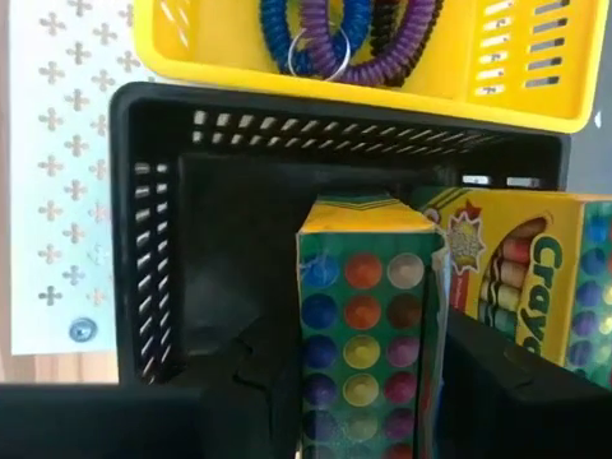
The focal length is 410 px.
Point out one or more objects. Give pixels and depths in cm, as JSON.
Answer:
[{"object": "glossy cardboard crayon box", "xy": [366, 313], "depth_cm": 7.6}, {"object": "slotted black basket", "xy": [165, 230], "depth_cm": 14.8}]

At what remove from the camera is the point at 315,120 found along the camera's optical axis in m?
0.127

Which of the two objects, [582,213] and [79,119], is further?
[79,119]

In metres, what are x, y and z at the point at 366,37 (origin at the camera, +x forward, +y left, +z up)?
(0.166, -0.025, 0.078)

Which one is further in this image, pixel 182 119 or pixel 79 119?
pixel 79 119

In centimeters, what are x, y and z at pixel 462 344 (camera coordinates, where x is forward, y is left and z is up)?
(7.1, -2.8, -2.0)

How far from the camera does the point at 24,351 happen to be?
0.158 metres

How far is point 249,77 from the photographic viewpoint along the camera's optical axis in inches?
4.36

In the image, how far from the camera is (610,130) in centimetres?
148.1

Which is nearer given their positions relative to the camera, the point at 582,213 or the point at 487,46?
the point at 582,213

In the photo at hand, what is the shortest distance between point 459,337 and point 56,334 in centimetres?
15.1

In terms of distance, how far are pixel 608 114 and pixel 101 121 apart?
1821 millimetres

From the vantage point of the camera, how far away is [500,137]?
147 mm

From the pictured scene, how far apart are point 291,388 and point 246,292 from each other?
104 mm

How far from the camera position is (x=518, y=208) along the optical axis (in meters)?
0.119

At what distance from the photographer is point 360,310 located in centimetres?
7.6

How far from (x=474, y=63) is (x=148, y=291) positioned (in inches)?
6.61

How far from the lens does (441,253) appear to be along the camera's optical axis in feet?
0.233
